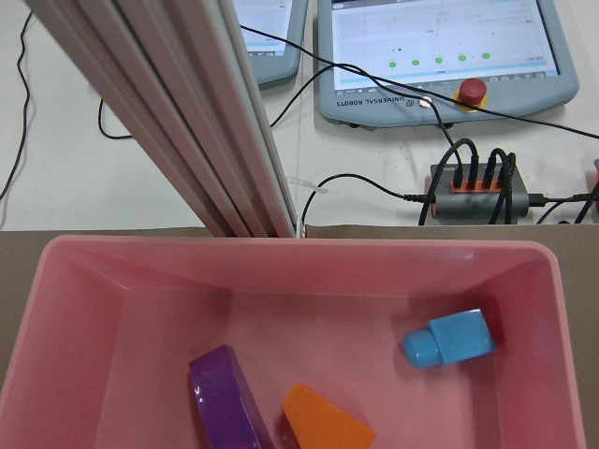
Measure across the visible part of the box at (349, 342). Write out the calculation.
Physical span ≈ 32.1 cm
Opposite edges: (16, 342), (570, 342)
Span in the image = 570 − 16 = 554 px
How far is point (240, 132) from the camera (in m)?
0.20
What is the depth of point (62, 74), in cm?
65.5
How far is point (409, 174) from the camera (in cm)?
51.4
